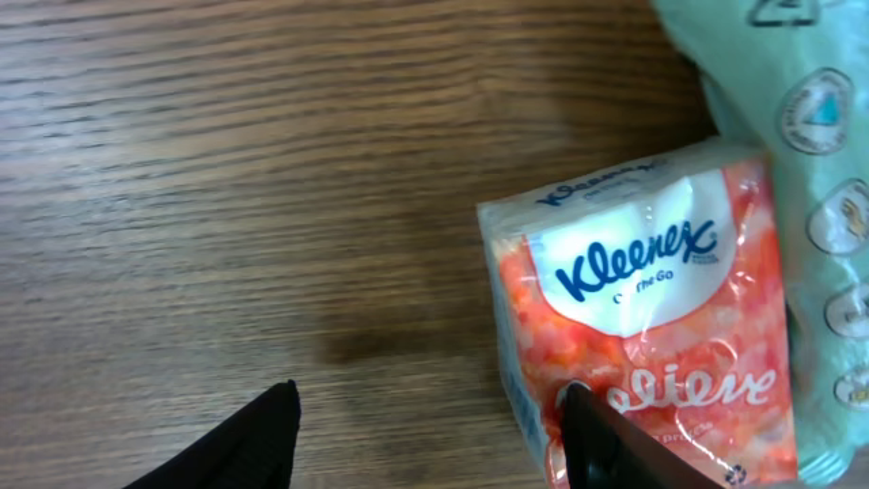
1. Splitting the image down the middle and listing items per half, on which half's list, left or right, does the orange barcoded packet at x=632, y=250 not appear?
left
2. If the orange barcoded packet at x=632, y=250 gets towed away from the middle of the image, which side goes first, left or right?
right
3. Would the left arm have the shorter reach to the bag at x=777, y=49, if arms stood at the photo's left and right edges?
no
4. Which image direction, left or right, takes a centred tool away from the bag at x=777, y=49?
left
